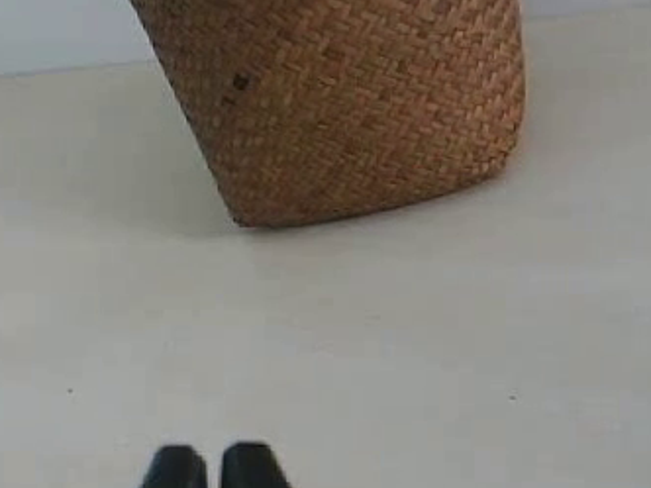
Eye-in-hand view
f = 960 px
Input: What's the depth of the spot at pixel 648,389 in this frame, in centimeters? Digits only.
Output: 39.4
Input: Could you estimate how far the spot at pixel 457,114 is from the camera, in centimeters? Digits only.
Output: 52.0
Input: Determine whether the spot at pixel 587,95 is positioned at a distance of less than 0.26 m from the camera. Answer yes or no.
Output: No
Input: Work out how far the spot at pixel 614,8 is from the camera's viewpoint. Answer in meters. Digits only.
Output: 0.670
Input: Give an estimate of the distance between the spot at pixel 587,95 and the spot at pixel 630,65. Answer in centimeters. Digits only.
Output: 3.6
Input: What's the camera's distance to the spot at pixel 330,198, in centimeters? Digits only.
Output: 54.8
